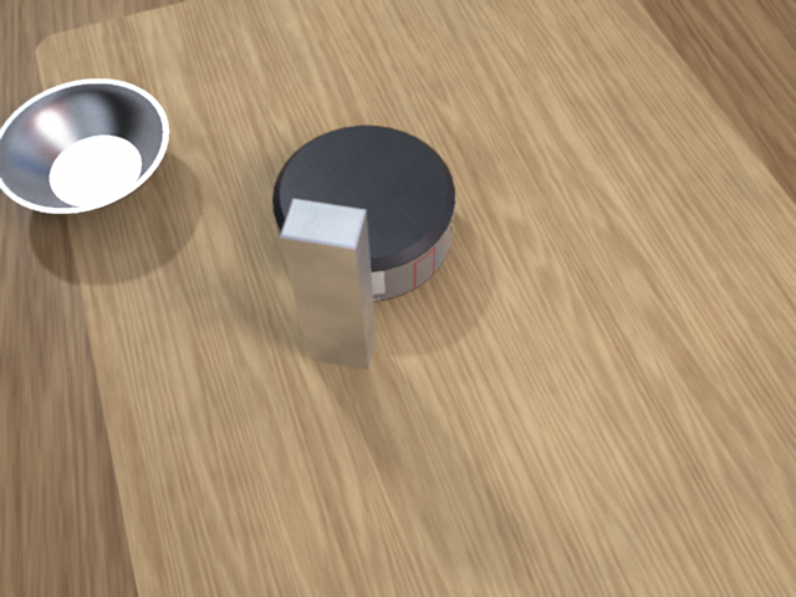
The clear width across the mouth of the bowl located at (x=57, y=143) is 8.1 centimetres.
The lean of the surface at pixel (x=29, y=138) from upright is 40°.
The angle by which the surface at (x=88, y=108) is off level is 48°.
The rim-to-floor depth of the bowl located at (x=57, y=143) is 2.1 centimetres.
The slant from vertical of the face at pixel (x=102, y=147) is 90°.
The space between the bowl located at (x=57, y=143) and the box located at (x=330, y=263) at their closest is 10.6 centimetres.
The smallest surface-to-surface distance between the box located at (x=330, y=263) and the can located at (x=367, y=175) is 1.4 centimetres.
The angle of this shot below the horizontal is 60°.
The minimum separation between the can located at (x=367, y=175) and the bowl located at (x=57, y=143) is 5.9 centimetres.
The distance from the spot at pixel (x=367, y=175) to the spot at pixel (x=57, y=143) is 17.1 centimetres.
